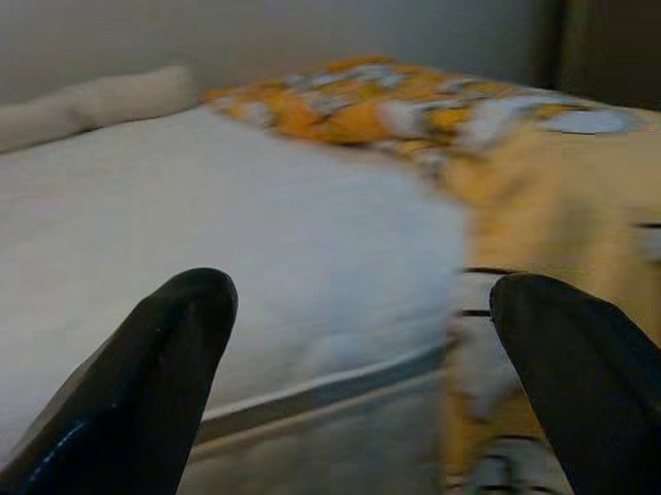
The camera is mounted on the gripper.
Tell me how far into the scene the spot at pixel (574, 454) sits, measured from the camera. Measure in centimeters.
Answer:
7 cm
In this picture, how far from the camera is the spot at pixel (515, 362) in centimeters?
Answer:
10 cm
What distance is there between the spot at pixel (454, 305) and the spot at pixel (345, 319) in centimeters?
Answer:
10 cm
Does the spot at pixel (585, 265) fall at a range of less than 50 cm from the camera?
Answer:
yes
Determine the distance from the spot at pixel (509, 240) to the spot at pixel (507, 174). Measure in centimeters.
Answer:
8 cm
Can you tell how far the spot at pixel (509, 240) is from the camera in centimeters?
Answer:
39 cm
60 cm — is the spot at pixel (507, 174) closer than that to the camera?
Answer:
yes
